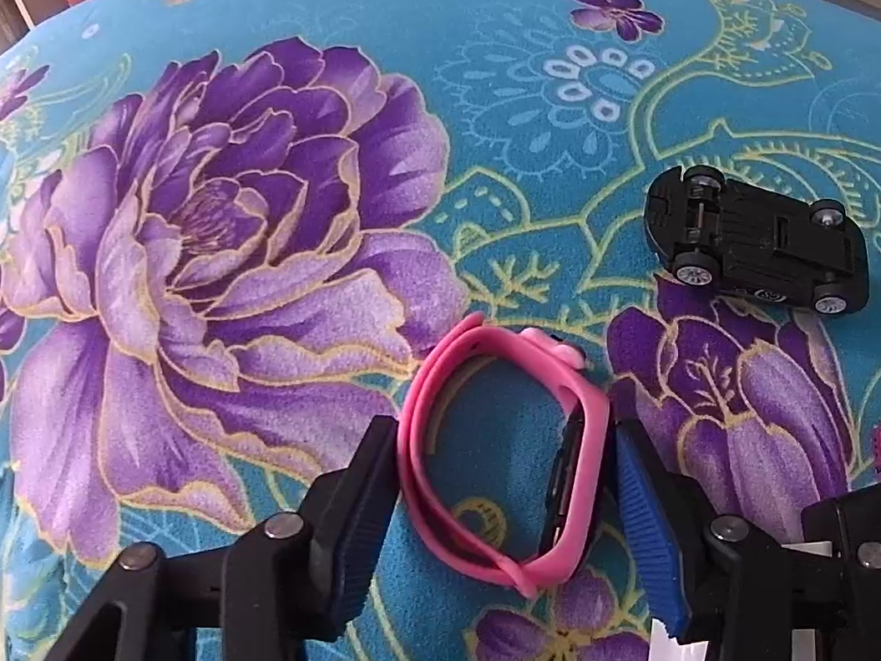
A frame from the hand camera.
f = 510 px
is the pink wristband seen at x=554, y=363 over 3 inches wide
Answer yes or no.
no

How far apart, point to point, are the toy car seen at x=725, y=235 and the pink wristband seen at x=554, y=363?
about 2.4 inches

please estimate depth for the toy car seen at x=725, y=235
about 5.2 inches

